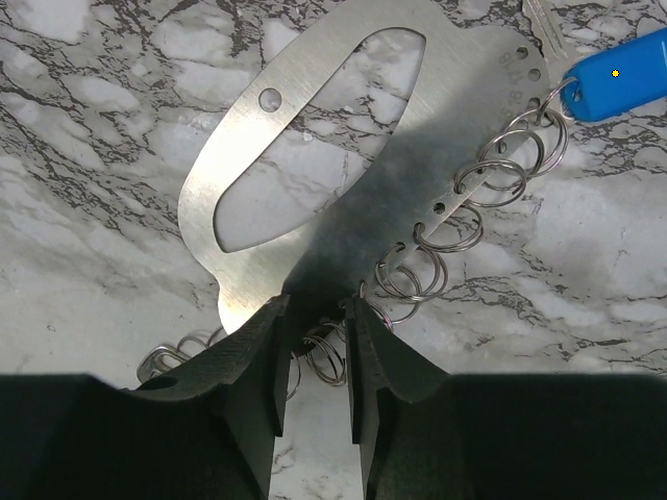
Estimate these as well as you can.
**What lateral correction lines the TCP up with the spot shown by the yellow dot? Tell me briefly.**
About 10.4cm right.

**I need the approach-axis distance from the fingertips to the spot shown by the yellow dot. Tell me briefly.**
About 5.7cm, forward only.

